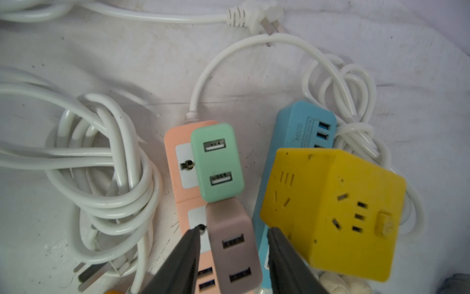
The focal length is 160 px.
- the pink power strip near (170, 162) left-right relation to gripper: left
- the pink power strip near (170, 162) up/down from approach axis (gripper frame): 1.6 cm up
